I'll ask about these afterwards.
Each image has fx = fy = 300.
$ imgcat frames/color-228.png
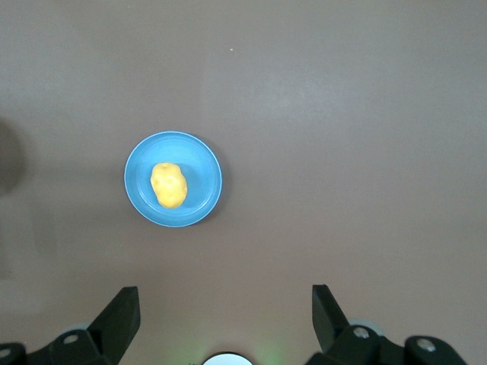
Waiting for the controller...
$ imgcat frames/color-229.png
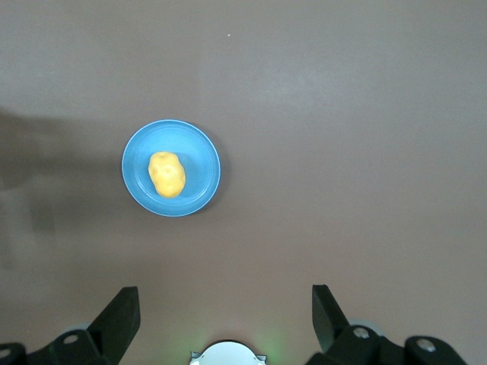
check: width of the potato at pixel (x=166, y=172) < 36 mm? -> No.
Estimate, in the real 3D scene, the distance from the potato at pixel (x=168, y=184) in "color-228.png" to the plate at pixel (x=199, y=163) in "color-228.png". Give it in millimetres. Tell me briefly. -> It comes to 82 mm.
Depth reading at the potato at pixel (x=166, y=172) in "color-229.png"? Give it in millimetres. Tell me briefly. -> About 555 mm.
